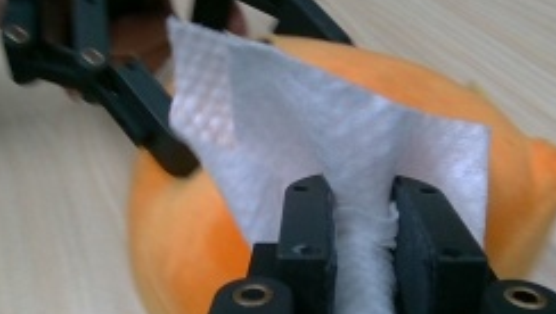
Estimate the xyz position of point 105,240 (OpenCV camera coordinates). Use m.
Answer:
(-0.080, 0.039, 0.235)

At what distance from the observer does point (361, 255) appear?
3.66 inches

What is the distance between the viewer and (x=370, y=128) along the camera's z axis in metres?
0.110

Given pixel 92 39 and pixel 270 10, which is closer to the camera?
pixel 92 39

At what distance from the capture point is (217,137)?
130 millimetres

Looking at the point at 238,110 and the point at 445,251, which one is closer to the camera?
the point at 445,251

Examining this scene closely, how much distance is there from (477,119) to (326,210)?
67 millimetres

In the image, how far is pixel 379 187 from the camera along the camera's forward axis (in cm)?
10.7

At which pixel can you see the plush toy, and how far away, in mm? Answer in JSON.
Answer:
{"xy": [192, 237], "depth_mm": 126}

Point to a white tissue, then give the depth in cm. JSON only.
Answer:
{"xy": [340, 155], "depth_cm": 11.0}

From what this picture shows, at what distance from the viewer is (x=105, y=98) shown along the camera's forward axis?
161 millimetres

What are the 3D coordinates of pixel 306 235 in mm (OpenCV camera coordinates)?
(5, 13, 79)

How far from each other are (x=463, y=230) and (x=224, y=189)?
2.42 inches

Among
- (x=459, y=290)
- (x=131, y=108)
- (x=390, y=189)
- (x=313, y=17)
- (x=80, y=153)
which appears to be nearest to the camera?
(x=459, y=290)

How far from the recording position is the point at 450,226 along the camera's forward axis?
79 mm

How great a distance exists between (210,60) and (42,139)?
0.206 meters

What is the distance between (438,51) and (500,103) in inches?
2.23

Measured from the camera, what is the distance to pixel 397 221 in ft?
0.325

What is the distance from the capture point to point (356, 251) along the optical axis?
9.4cm
